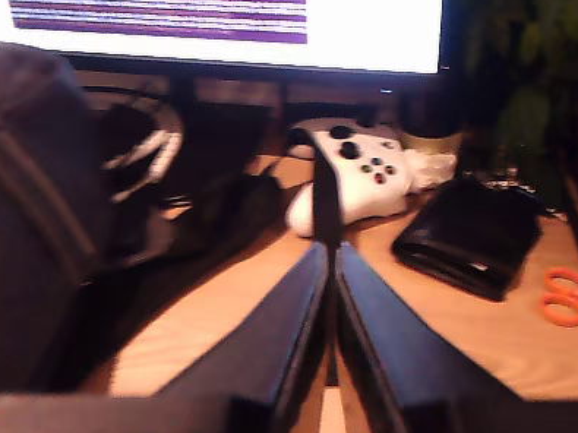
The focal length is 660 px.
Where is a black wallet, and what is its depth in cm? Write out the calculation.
Location: (474, 231)
Edges: (422, 210), (524, 255)
Apparent size = sqrt((524 - 422)^2 + (255 - 210)^2) = 111 px
Physical size: about 8.6 cm
Distance = focal length * physical size / apparent size = 660 * 8.6 / 111 = 51.1 cm
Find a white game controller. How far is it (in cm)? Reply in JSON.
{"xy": [366, 157], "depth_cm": 57.8}
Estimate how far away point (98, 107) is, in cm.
70.2
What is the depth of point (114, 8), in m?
0.571
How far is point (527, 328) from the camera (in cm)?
46.5
